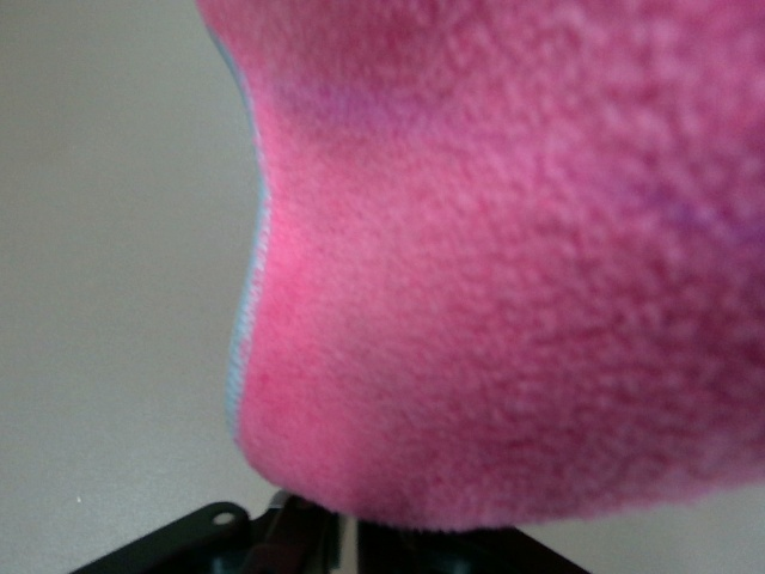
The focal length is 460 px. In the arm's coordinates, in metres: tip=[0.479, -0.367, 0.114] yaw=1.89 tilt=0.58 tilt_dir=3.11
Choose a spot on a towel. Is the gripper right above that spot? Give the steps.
Towel: at (502, 264)
Spot straight below the gripper: (357, 467)
Offset right in the picture: about 0.002 m
Offset up in the picture: about 0.016 m
Picture right, in the arm's axes = (cos(yaw), sin(yaw)) = (cos(1.89), sin(1.89)) = (-0.314, 0.949)
Picture up, in the arm's axes = (-sin(yaw), cos(yaw)) = (-0.949, -0.314)
Move = offset right * picture right + offset up * picture up = 0.002 * (-0.314, 0.949) + 0.016 * (-0.949, -0.314) = (-0.016, -0.003) m
Goal = tip + move = (0.479, -0.367) + (-0.016, -0.003) = (0.463, -0.370) m
Length of the move = sqrt((-0.016)^2 + (-0.003)^2) = 0.016 m
Lined up (within 0.02 m)? 0.016 < 0.02, so yes
